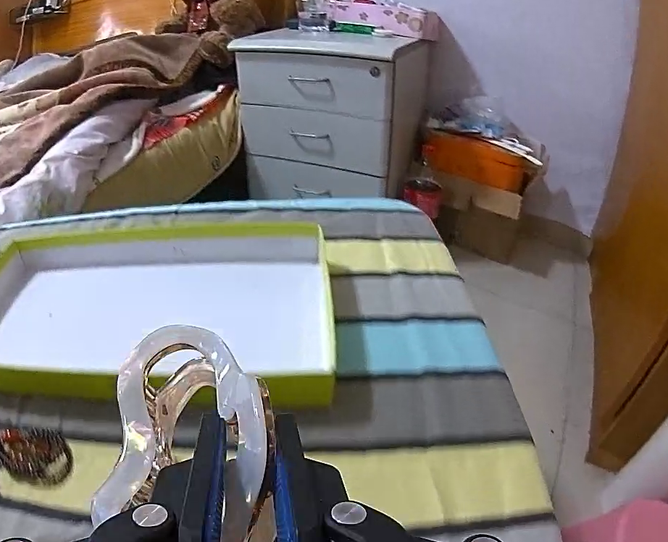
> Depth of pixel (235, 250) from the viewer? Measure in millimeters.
352 mm.
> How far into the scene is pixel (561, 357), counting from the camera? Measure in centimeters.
97.7 cm.
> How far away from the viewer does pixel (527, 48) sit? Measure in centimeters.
110.4 cm.
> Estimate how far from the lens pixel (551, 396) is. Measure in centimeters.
88.2 cm.
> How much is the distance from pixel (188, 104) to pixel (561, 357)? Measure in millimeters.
1100 mm.
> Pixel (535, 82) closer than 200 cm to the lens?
Yes.
